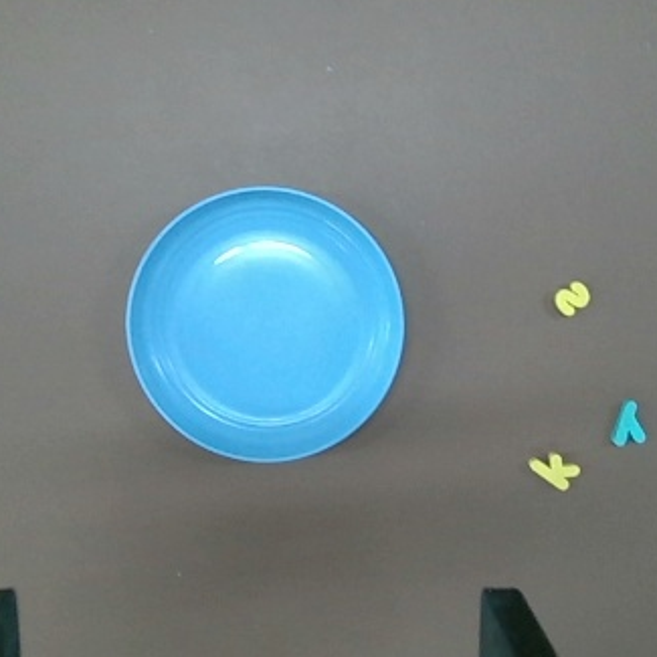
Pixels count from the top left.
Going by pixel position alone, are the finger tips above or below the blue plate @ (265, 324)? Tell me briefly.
The finger tips appear below the blue plate @ (265, 324) in the camera image.
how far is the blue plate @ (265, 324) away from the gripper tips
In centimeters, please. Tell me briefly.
41.6 centimetres, roughly.
